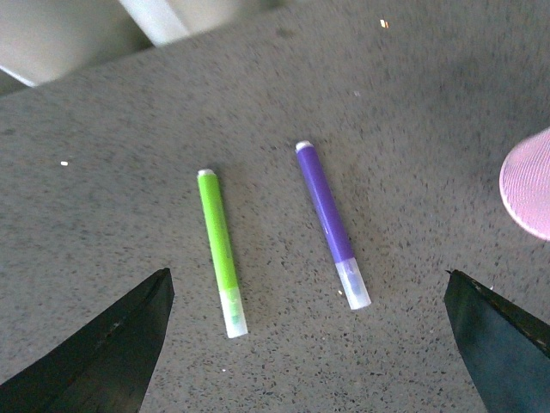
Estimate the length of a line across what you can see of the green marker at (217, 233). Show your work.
Physical span: about 13.1 cm
Edge pixels: (205, 170), (238, 336)
Apparent span = sqrt((238 - 205)^2 + (336 - 170)^2) = 169 px
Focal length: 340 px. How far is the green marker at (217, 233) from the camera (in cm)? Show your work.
Depth = focal length * physical span / apparent span = 340 * 13.1 / 169 = 26.4 cm
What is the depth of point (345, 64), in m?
0.290
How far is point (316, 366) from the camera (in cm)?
24.8
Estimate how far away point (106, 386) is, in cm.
6.8
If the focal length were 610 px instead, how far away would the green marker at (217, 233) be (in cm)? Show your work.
Depth = focal length * physical span / apparent span = 610 * 13.1 / 169 = 47.3 cm
